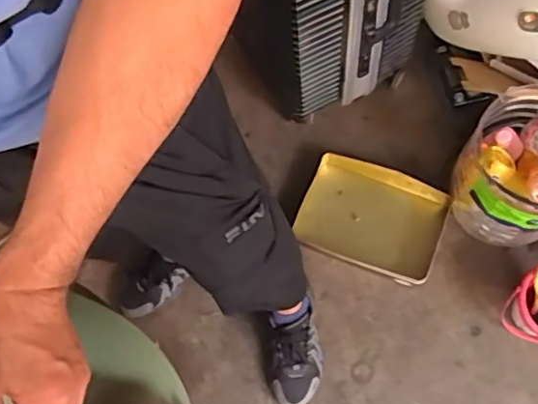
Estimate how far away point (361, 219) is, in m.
1.24
